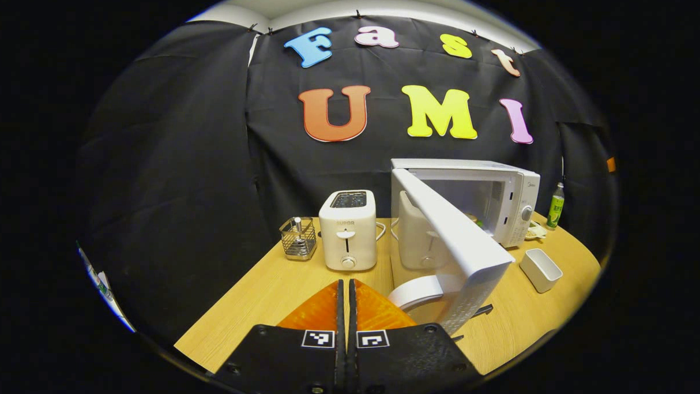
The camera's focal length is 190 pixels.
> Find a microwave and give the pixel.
(502, 192)
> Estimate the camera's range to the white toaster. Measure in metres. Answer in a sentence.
I'd say 0.360 m.
